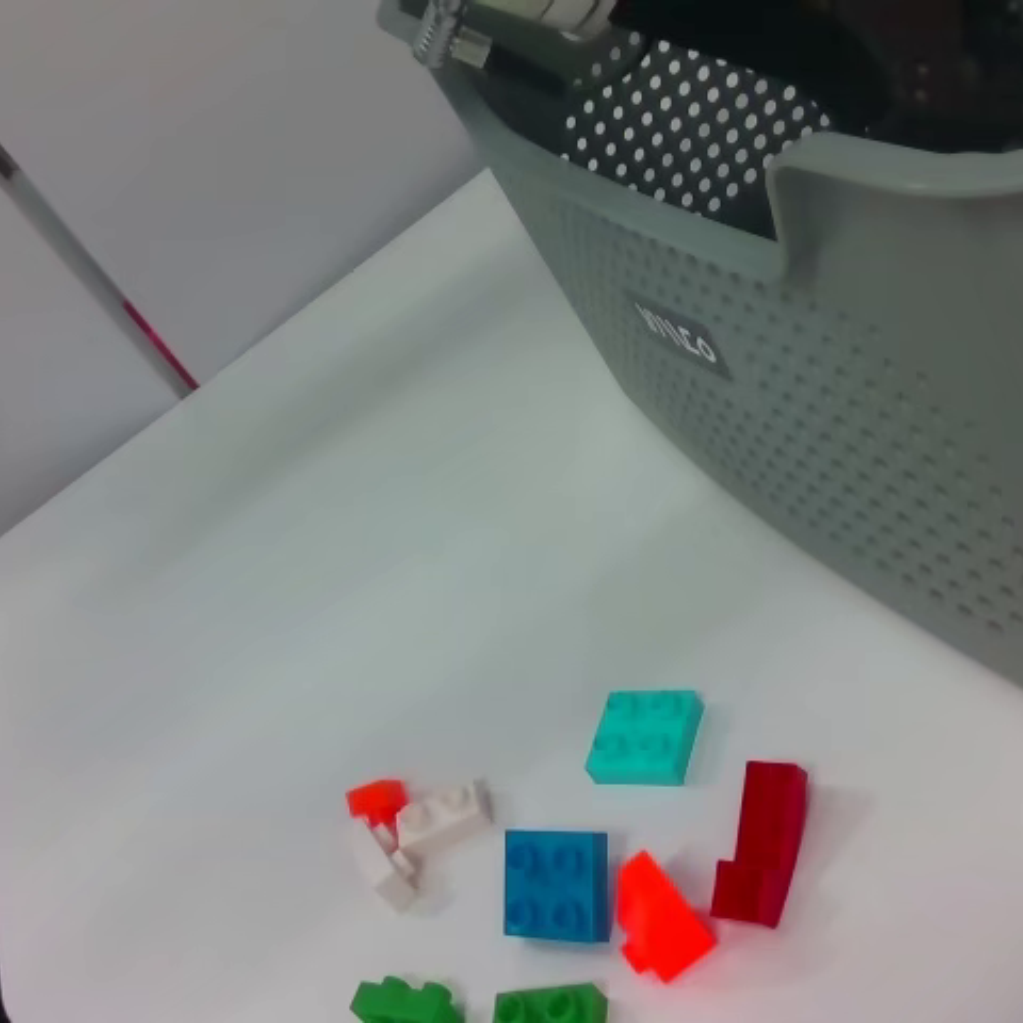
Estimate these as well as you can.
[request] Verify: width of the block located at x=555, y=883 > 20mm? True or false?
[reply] true
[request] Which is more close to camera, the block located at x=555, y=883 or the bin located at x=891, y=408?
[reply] bin
